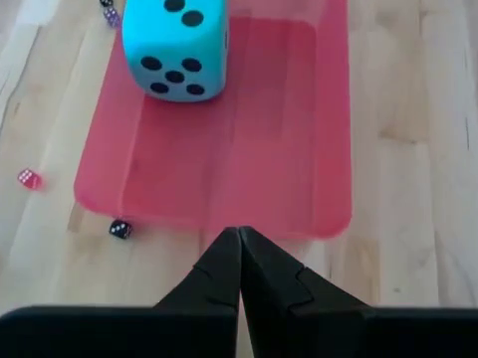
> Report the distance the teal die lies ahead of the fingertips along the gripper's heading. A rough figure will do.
168 mm
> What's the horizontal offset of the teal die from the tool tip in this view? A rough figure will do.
left: 37 mm
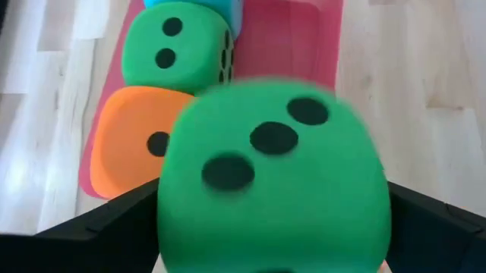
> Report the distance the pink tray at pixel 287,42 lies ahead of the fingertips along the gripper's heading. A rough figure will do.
193 mm
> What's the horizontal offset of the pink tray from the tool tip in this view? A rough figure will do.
right: 36 mm
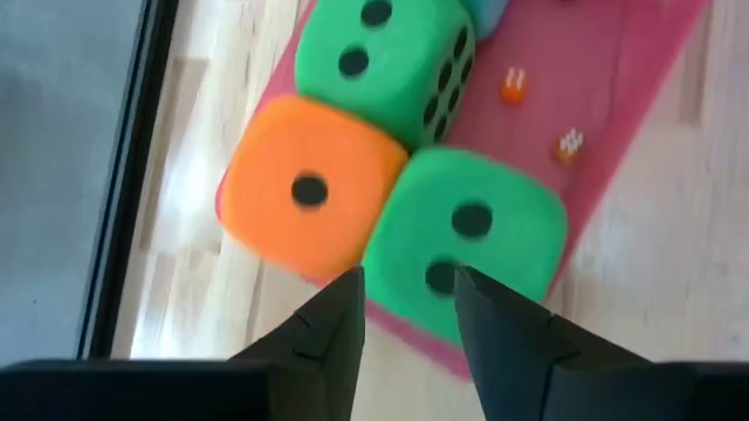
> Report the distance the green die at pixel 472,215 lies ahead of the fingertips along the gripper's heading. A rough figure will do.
54 mm
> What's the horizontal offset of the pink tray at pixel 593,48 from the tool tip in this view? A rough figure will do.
right: 121 mm
